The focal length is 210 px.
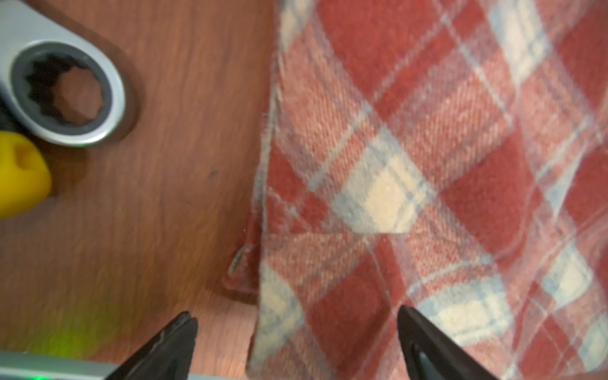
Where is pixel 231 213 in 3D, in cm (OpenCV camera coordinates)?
(-3.4, 0.9, 10.4)

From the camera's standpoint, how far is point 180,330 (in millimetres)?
81

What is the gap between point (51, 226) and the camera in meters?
0.09

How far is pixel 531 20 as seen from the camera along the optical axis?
9.3 cm

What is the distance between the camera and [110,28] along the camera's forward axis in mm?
81

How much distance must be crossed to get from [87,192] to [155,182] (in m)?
0.03

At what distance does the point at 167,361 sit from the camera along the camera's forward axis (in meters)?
0.07

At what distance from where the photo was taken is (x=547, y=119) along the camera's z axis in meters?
0.10

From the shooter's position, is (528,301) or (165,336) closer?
(165,336)

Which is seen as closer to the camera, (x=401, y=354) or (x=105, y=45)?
(x=105, y=45)

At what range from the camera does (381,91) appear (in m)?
0.09

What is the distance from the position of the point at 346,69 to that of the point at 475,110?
0.06 metres

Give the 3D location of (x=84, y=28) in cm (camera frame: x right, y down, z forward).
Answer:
(-8.0, -5.8, 7.9)

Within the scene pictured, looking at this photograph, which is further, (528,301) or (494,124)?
(528,301)

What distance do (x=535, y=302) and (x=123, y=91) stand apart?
0.25m

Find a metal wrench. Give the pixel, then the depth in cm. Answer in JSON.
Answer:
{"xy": [65, 92], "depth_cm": 8.1}

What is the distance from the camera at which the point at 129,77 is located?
85mm

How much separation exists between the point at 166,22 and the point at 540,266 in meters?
0.23
